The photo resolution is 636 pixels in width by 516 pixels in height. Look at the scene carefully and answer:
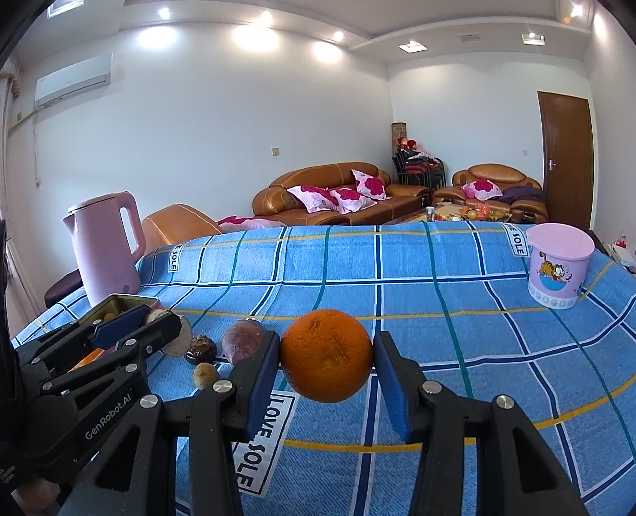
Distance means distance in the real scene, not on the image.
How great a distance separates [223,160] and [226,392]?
101.44 inches

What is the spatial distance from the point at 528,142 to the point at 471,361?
4.088 metres

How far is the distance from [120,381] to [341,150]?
3.530 meters

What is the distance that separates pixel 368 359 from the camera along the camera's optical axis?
4.22 inches

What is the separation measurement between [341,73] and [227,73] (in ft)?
5.826

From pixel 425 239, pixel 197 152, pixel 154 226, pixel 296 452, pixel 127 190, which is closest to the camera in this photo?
pixel 296 452

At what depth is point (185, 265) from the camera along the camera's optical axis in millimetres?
444

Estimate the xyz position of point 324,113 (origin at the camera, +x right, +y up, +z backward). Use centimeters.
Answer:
(7.8, 189.6, -296.4)

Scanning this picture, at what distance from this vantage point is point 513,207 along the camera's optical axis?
2.190m

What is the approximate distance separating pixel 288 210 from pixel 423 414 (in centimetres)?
238.9

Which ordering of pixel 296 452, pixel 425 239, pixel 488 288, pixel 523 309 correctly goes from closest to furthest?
1. pixel 296 452
2. pixel 523 309
3. pixel 488 288
4. pixel 425 239

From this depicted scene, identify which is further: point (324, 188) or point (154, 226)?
point (324, 188)

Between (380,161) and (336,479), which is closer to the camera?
(336,479)

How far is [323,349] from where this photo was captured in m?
0.104

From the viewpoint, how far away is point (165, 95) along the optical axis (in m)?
1.702

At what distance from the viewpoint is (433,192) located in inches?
121.02

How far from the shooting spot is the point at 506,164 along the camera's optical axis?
2822 millimetres

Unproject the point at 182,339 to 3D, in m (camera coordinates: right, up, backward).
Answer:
(-0.097, -0.057, -0.157)

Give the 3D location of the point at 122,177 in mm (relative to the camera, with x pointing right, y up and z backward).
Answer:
(-1663, 711, -1638)

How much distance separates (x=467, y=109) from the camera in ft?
9.747

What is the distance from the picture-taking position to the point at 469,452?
0.109 meters

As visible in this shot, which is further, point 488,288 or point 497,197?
point 497,197

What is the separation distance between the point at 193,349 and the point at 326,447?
16.4cm
